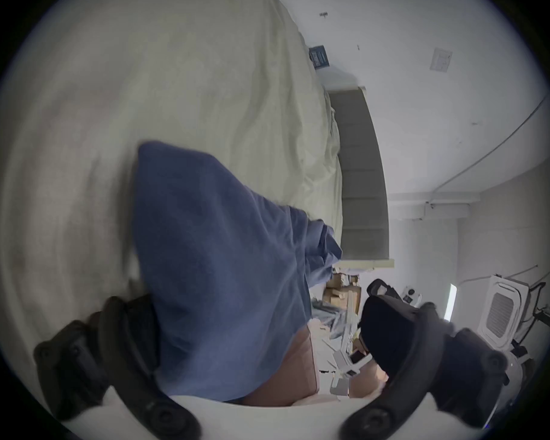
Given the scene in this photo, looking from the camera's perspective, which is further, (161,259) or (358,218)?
(358,218)

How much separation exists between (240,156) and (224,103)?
0.165 feet

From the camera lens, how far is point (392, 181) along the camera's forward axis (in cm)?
257.2

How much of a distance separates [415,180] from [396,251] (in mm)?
1488

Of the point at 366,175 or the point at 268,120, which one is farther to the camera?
the point at 366,175

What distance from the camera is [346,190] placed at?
85.5 cm

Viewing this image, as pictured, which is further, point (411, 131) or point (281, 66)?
point (411, 131)

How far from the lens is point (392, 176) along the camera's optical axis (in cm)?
242.2

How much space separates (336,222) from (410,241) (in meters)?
3.304

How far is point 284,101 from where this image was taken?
0.236m

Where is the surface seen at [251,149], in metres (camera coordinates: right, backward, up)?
(-0.023, -0.160, 0.070)

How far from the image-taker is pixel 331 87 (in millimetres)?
955

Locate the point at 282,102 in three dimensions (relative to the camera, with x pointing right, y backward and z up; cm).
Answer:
(1.3, -23.1, 18.9)

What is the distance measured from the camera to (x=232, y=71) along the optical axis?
0.117 m

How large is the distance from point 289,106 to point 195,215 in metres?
0.275

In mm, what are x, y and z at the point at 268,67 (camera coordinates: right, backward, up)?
(-9, -181, 219)

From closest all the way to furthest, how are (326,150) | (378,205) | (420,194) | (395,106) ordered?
(326,150)
(378,205)
(395,106)
(420,194)

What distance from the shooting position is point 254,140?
6.39 inches

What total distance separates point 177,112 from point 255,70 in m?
0.142

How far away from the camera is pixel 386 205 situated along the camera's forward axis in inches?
30.43

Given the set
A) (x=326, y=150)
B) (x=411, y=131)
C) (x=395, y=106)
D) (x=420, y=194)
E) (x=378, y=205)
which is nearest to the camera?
(x=326, y=150)

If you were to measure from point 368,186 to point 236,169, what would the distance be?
34.15 inches

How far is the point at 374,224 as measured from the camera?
0.791 meters
